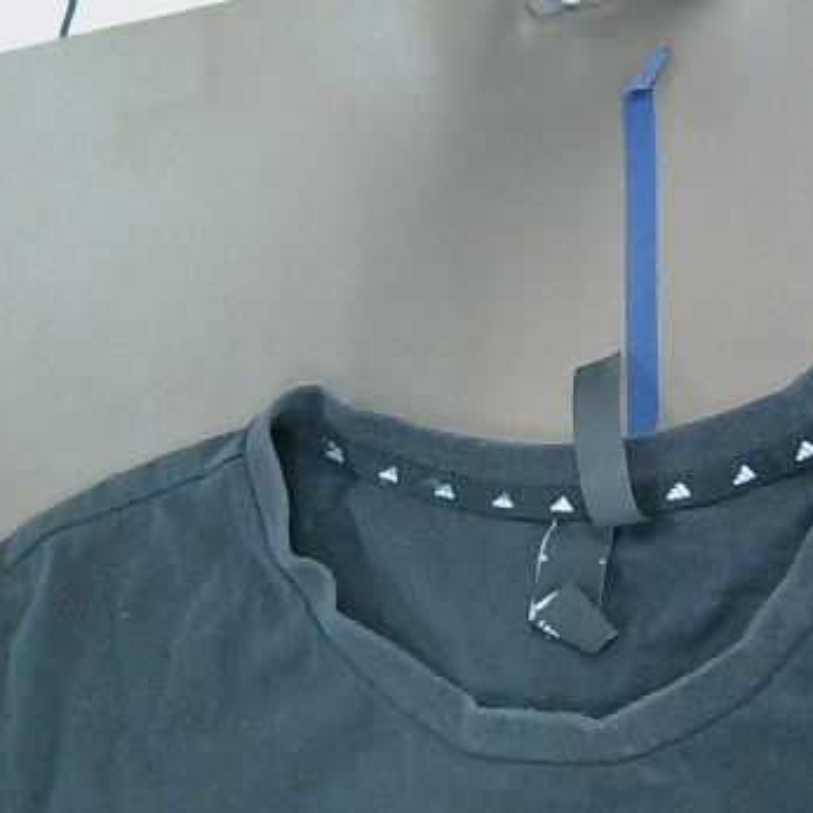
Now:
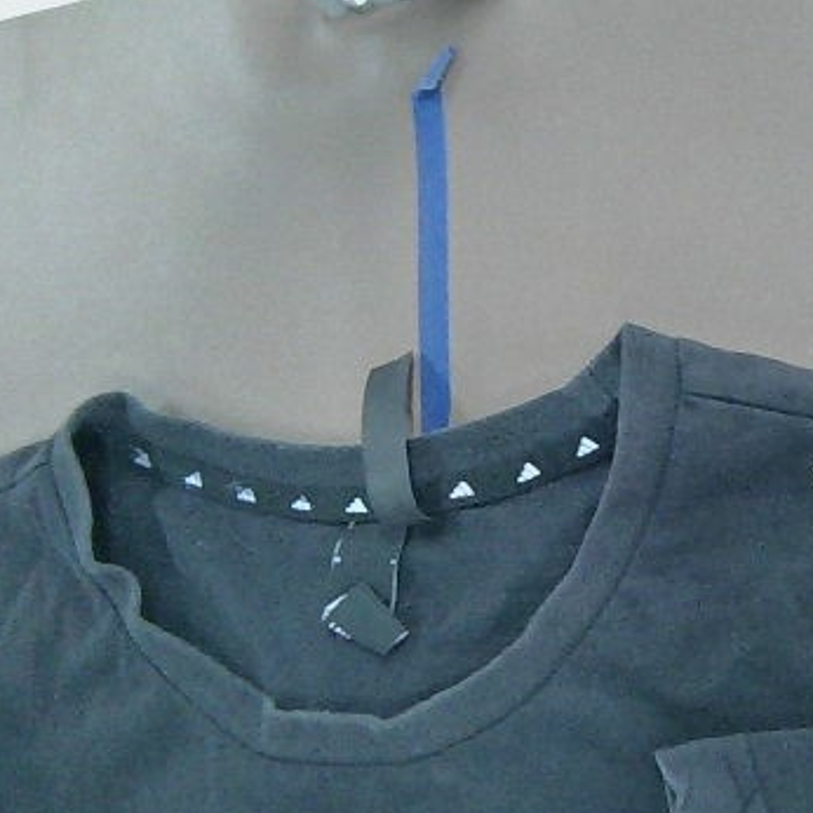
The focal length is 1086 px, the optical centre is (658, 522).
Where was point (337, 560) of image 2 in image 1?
[543, 558]
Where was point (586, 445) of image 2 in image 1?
[806, 448]
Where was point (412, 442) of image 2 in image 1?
[628, 442]
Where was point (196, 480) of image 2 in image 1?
[391, 475]
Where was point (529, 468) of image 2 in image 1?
[745, 471]
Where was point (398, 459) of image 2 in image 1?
[615, 458]
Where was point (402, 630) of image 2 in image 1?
[612, 630]
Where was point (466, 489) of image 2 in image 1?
[682, 490]
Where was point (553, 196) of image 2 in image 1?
[770, 197]
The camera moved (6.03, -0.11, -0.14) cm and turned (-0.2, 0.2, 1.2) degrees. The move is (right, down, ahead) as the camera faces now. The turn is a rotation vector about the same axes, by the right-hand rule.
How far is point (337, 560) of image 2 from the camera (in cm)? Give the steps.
Same point in image 1: (543, 558)
Lens distortion: small
Corrected for the turn = (543, 558) rotated by (0.2, -0.2, -1.2) degrees = (540, 557)
Shift in x = 540 - 337 = 203 px
Pixels from centre = 540 - 658 = -118 px
Depth = (focal length * move right - pixels from centre * move ahead) / shift = (1086 * 6.03 - (-118) * (-0.14)) / 203 = (6548.58 - 16.52) / 203 = 6532.06 / 203 = 32.2 cm
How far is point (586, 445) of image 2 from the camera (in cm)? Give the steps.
Same point in image 1: (806, 448)
Lens distortion: small
Corrected for the turn = (806, 448) rotated by (0.2, -0.2, -1.2) degrees = (801, 441)
Shift in x = 801 - 586 = 215 px
Pixels from centre = 801 - 658 = 143 px
Depth = (focal length * move right - pixels from centre * move ahead) / shift = (1086 * 6.03 - 143 * (-0.14)) / 215 = (6548.58 - (-20.02)) / 215 = 6568.6 / 215 = 30.6 cm
